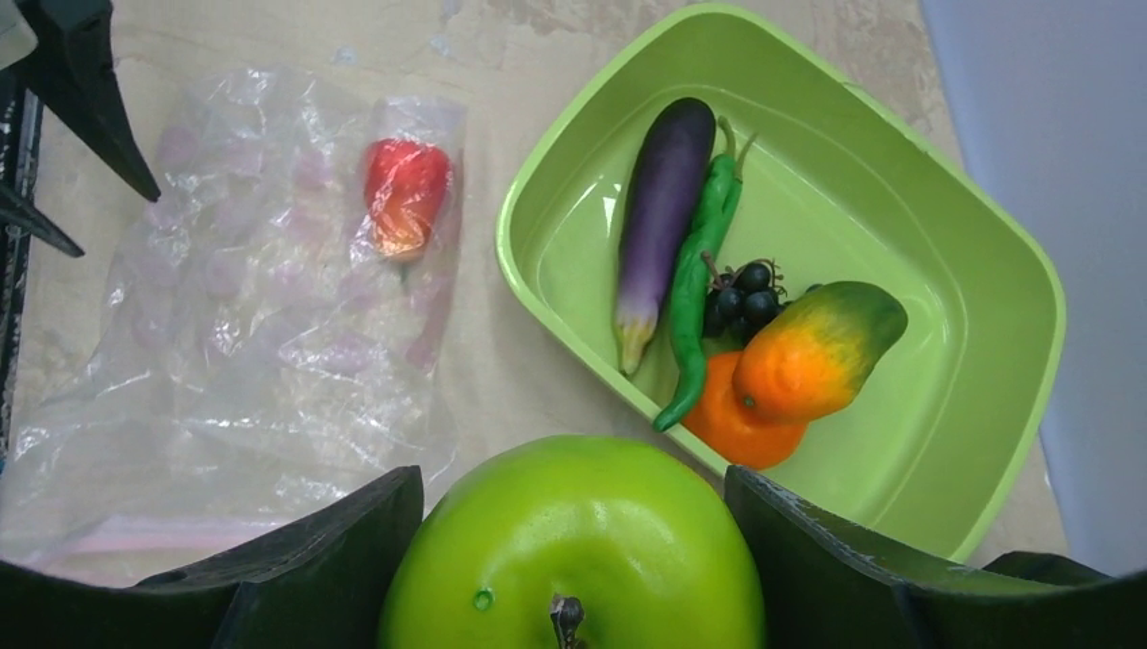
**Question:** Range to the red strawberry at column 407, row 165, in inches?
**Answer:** That's 13.7 in.

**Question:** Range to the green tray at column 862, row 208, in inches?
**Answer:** That's 18.4 in.

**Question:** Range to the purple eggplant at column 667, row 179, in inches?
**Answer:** That's 15.8 in.

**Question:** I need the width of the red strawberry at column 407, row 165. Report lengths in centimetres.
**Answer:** Best guess: 4.8 cm.

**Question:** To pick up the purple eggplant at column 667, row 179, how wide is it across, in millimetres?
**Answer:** Roughly 40 mm.

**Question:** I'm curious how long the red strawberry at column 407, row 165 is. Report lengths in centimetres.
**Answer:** 7.3 cm, roughly.

